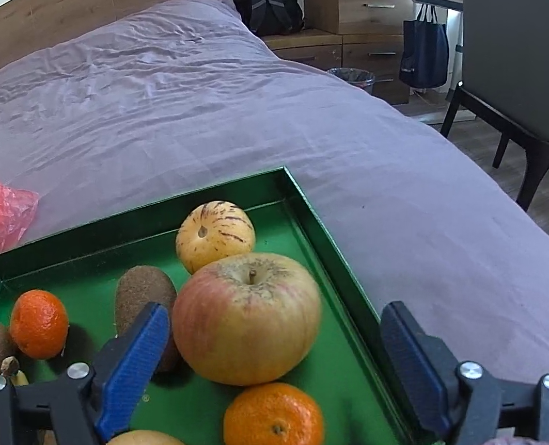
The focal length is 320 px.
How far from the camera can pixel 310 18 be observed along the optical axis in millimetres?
1433

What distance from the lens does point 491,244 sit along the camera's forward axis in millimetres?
201

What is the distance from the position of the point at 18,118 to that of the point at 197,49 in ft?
1.80

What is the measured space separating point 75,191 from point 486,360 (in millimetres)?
388

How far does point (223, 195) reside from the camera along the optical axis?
0.24 m

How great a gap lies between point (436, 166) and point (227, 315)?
269 millimetres

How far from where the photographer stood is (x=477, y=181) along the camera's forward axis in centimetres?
27.5

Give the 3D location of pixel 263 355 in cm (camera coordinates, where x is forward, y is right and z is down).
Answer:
(12.5, -0.5, 5.6)

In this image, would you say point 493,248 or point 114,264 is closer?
point 493,248

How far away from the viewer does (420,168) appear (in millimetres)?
288

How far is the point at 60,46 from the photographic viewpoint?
3.087 feet

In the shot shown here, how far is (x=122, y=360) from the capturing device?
0.248 feet

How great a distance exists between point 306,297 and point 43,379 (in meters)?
0.19

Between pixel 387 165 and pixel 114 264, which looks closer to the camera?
pixel 114 264

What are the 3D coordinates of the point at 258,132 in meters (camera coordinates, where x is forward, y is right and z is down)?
(0.348, -0.018, -0.101)

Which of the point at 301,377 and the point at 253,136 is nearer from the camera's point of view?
the point at 301,377

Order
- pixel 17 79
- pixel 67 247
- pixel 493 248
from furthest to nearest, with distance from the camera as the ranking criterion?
pixel 17 79
pixel 67 247
pixel 493 248

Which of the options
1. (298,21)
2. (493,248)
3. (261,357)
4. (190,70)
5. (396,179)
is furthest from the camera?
(298,21)

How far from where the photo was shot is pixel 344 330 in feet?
0.57

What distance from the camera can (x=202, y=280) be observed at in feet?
0.46

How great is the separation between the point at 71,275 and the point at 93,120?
0.34m

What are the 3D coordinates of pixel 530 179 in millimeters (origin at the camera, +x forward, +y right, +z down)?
(598, 640, -105)

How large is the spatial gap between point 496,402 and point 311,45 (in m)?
1.51
